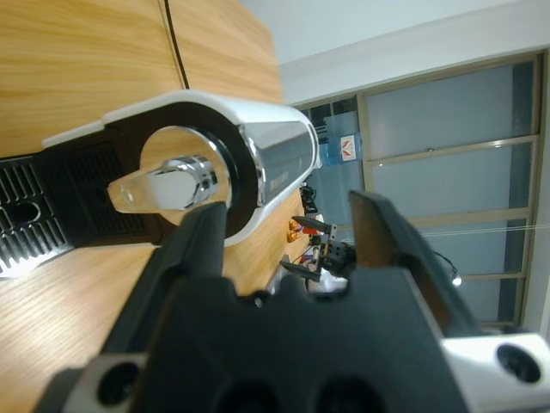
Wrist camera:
Measure how far the spot at pixel 48,107 and the spot at pixel 70,289 are from each other. I need it in mm. Tell me briefly.
=> Roughly 170 mm.
Give me the range from the camera to the spot at pixel 70,289. I need it in mm. Tell me briefly.
=> Estimated at 238 mm.
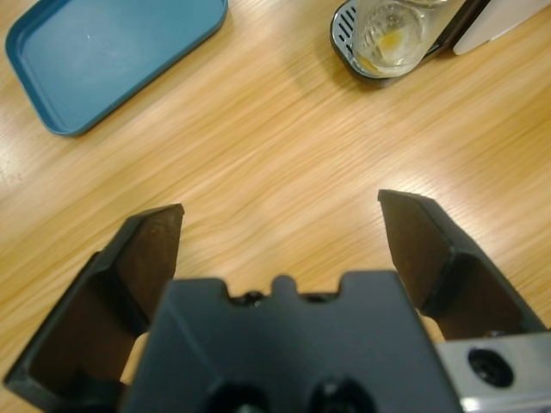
Measure how far the spot at pixel 31,176 and the spot at pixel 389,105 are from each other. I need it in mm. Tell me briefly.
=> Roughly 392 mm.
Give me the range from the camera to the spot at pixel 27,96. I need it in mm. Tell me briefly.
=> Estimated at 272 mm.
